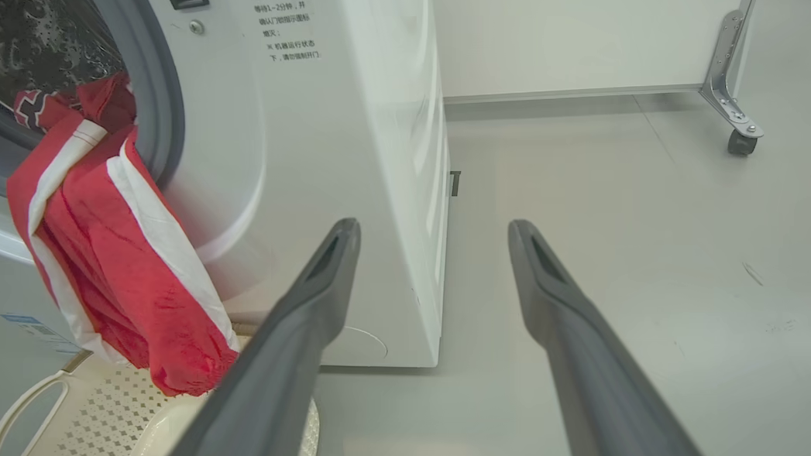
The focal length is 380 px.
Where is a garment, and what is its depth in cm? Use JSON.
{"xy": [128, 283], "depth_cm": 29.5}
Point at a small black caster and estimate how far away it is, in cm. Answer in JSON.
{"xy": [741, 144], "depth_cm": 70.3}
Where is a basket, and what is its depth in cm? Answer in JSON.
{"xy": [111, 399], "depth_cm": 43.1}
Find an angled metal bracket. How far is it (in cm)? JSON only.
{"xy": [714, 90], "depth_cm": 79.4}
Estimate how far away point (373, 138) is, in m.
0.241
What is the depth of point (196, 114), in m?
0.257
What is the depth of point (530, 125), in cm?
92.0
